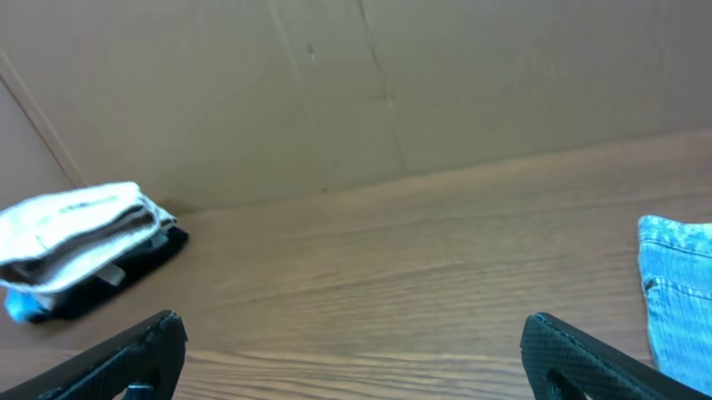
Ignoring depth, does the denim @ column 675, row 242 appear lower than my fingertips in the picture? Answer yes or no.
No
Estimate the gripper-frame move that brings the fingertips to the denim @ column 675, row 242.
Right by 28.5 cm, down by 9.6 cm, forward by 20.2 cm
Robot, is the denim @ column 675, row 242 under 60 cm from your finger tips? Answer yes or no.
Yes
